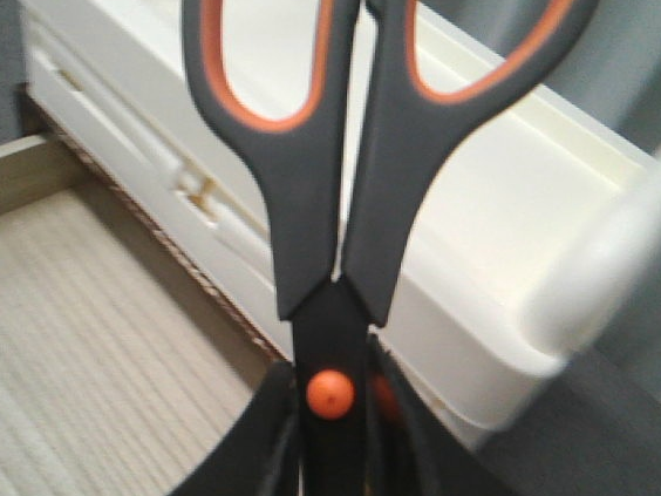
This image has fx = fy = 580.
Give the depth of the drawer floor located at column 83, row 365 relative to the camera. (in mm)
about 354mm
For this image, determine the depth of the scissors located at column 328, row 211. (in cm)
about 9.9cm
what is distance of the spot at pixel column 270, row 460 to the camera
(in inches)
about 3.1in
